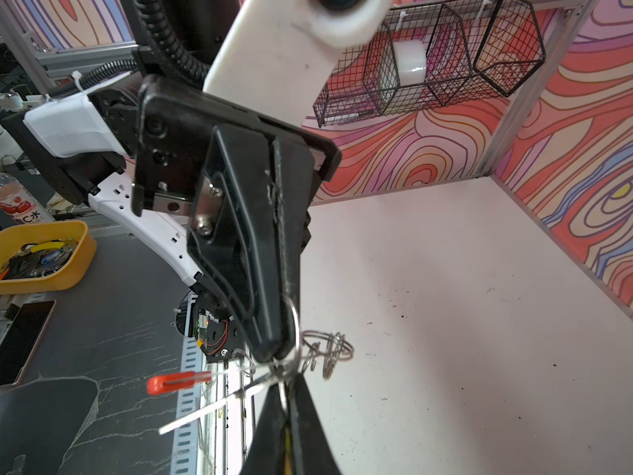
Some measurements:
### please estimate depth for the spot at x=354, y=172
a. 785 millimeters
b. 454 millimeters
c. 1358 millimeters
a.

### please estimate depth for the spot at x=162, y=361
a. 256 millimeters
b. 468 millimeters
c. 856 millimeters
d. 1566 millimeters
b.

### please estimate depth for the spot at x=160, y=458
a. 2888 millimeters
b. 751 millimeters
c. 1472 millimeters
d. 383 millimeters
d.

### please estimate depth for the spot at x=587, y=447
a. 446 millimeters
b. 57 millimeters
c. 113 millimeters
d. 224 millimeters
a.

